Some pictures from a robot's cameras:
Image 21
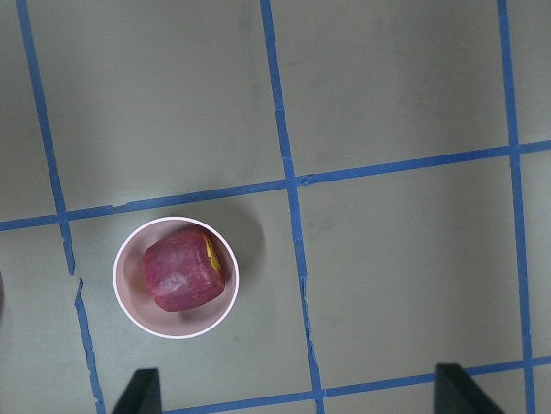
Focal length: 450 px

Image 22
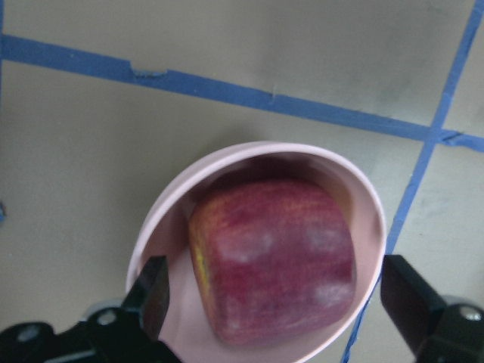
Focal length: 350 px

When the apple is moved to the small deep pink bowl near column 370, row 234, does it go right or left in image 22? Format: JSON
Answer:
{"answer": "right"}
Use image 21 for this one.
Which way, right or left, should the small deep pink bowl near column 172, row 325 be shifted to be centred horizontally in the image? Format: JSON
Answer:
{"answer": "right"}
